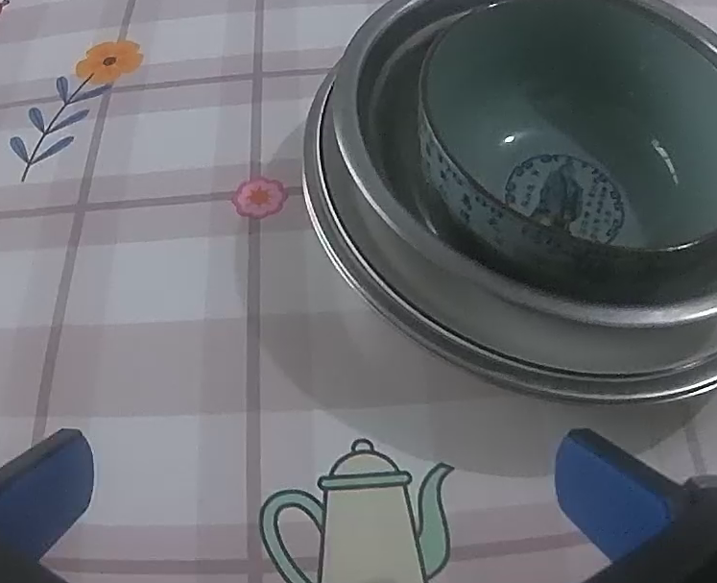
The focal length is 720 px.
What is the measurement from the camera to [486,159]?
25.8cm

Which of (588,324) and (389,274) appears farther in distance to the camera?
(389,274)

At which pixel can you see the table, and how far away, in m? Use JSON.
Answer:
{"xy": [125, 189], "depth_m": 0.288}

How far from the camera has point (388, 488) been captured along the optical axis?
0.217 metres

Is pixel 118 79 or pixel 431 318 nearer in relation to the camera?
pixel 431 318

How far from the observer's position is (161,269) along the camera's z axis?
10.40 inches

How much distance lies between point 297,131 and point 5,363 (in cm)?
15.5

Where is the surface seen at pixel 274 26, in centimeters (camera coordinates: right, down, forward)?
(-4.3, -13.6, 35.0)

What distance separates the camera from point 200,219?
10.91 inches

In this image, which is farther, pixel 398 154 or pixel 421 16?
pixel 421 16

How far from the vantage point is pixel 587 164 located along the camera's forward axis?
263 mm

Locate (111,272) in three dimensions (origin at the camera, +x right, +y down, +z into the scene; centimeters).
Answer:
(-9.4, -0.7, 26.4)

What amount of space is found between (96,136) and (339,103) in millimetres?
138

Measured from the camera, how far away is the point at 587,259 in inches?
7.31

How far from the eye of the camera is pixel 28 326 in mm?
249

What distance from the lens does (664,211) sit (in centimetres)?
24.8

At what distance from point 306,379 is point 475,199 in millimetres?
86

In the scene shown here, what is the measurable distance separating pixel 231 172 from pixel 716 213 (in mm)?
189
